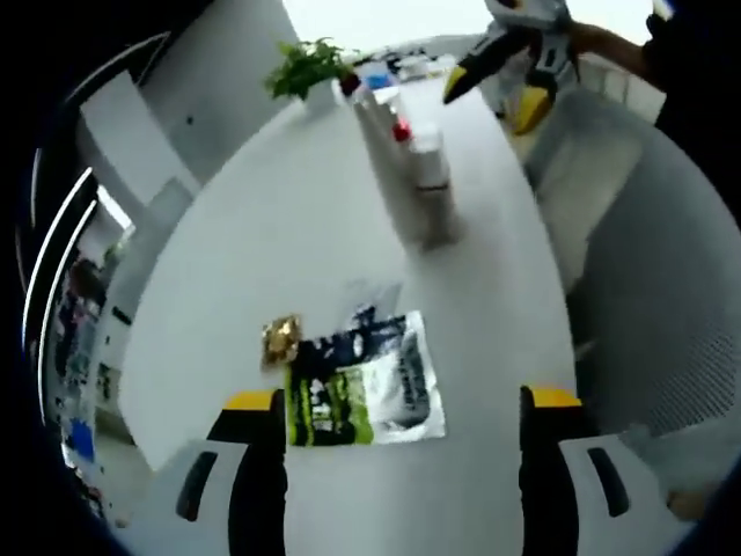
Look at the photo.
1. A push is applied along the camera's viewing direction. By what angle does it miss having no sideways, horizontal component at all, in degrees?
39 deg
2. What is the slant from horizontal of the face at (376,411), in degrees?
3 deg
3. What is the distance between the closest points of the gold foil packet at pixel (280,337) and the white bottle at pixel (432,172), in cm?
16.3 centimeters
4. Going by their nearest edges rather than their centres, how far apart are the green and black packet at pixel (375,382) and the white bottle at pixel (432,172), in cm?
7.2 centimeters
